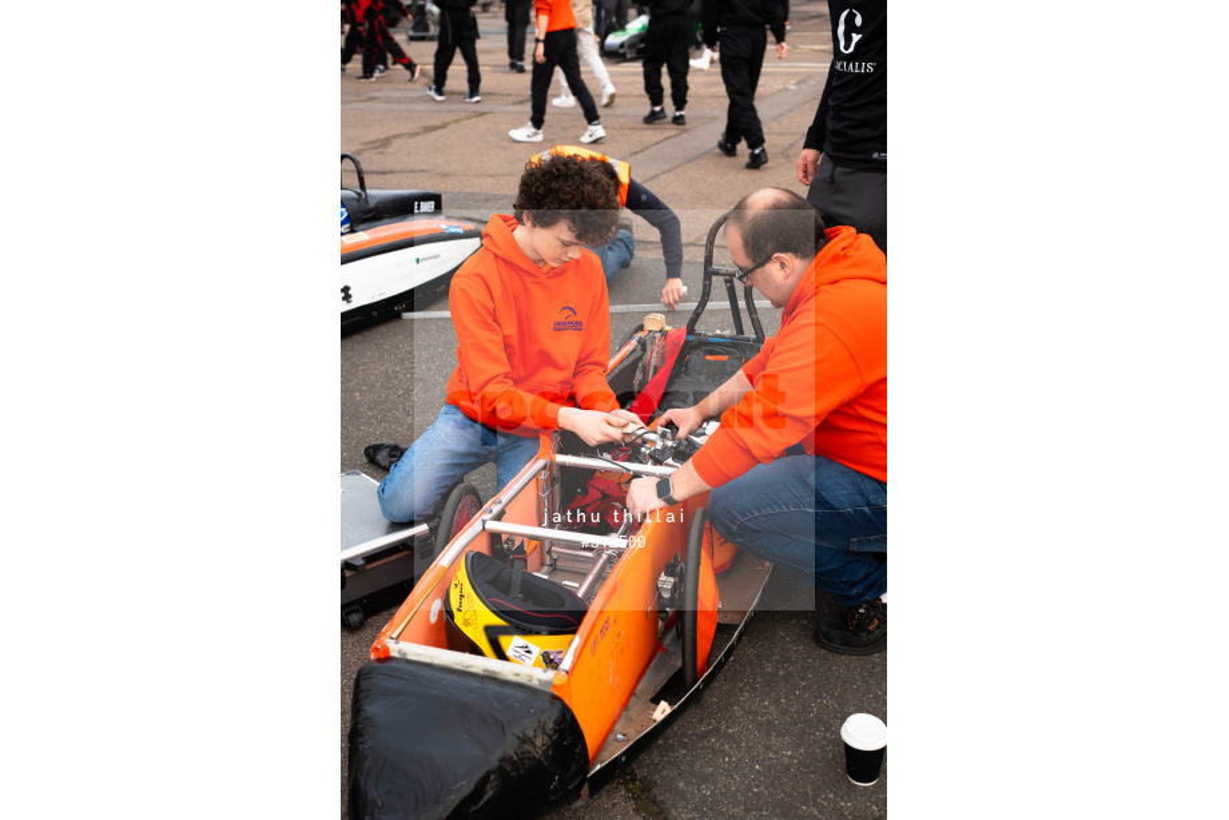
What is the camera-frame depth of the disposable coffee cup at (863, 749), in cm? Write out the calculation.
Opposite edges: (863, 713), (863, 785)
Physical span across the line of sight: about 21.4 cm
Span in pixels = 785 - 713 = 72 px
Focal length: about 940 px
Depth = focal length * physical span / span in pixels = 940 * 21.4 / 72 = 279.4 cm
